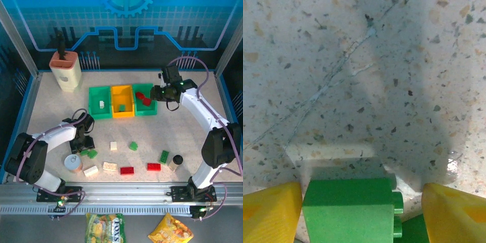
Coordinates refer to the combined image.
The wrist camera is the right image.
**Question:** How far sideways must you move the gripper to be aligned with the green lego at (348, 210)?
**Answer:** left: 0.5 cm

